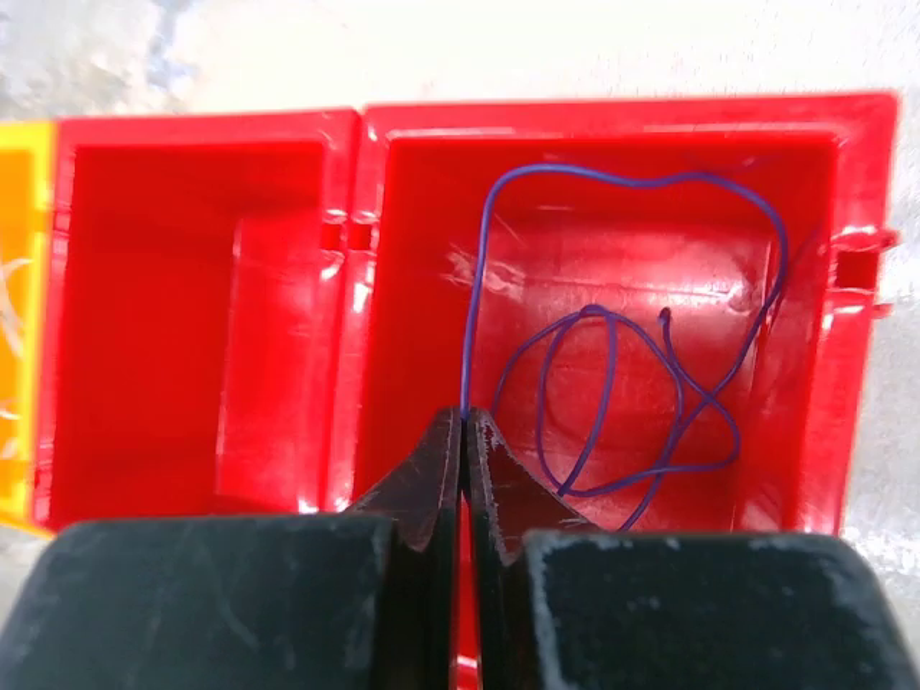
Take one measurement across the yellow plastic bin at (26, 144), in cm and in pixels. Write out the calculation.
True span ≈ 14.3 cm
Edges: (28, 124), (28, 529)
Span in pixels = 529 - 124 = 405 px
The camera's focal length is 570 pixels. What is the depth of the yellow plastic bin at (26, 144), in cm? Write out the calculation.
Depth = focal length · true span / span in pixels = 570 · 14.3 / 405 = 20.1 cm
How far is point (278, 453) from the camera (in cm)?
25.1
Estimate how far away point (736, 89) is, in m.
0.186
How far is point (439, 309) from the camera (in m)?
0.188
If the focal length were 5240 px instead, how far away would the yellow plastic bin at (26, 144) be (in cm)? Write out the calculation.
Depth = focal length · true span / span in pixels = 5240 · 14.3 / 405 = 185.0 cm
